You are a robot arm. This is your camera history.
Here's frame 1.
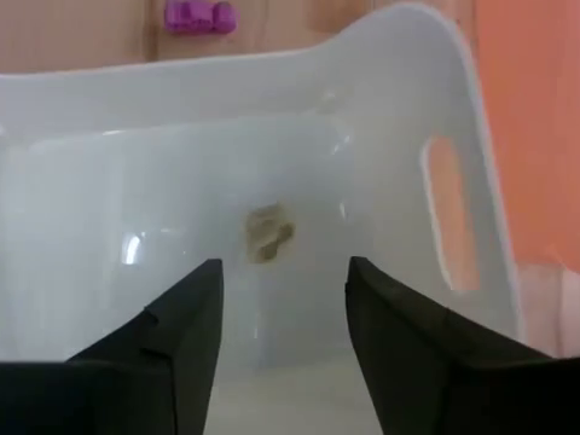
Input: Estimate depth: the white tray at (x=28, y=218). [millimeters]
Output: Roughly 167 mm from the viewpoint.
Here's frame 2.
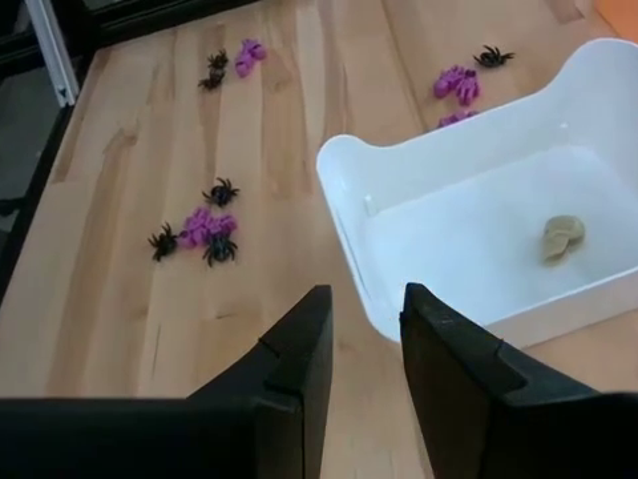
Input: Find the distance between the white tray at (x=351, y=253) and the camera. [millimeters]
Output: The white tray at (x=351, y=253) sits about 223 mm away.
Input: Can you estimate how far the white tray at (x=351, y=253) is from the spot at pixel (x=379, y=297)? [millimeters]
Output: Best guess: 64 mm.
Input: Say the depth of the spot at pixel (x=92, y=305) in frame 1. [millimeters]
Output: It's roughly 170 mm from the lens.
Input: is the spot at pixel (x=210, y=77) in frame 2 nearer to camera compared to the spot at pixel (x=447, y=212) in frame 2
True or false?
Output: false
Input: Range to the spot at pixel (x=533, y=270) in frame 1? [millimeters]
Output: It's roughly 221 mm from the lens.
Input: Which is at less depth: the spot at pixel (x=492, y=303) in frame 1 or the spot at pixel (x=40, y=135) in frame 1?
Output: The spot at pixel (x=492, y=303) in frame 1 is closer.
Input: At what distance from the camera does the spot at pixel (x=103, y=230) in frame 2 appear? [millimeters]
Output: About 382 mm.
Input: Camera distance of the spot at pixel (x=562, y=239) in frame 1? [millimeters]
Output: It's about 227 mm away.
